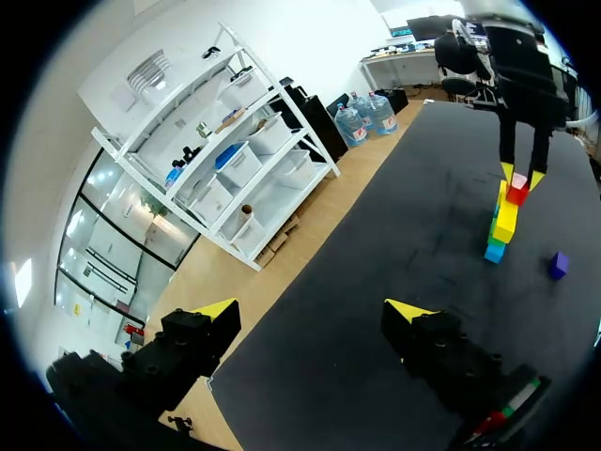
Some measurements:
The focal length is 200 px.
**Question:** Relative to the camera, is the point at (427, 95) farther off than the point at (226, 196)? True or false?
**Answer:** true

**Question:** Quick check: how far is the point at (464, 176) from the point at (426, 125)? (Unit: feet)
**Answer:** 0.9 ft

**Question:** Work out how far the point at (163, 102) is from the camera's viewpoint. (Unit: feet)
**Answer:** 2.7 ft

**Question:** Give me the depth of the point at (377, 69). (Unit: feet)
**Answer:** 6.7 ft

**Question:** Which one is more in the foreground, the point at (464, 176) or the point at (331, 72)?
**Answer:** the point at (464, 176)

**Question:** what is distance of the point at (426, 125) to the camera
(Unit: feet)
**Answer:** 1.6 ft

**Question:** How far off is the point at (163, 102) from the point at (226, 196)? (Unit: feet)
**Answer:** 2.7 ft

